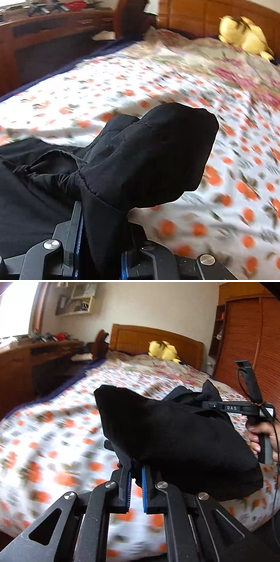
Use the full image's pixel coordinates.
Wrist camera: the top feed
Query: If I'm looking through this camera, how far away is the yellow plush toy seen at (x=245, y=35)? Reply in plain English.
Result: The distance between the lens and the yellow plush toy seen at (x=245, y=35) is 126.7 cm.
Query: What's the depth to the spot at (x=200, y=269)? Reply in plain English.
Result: From where the picture was taken, the spot at (x=200, y=269) is about 6.5 cm away.
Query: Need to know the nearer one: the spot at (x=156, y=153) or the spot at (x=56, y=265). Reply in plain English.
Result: The nearer to the camera, of the spot at (x=156, y=153) and the spot at (x=56, y=265), is the spot at (x=56, y=265).
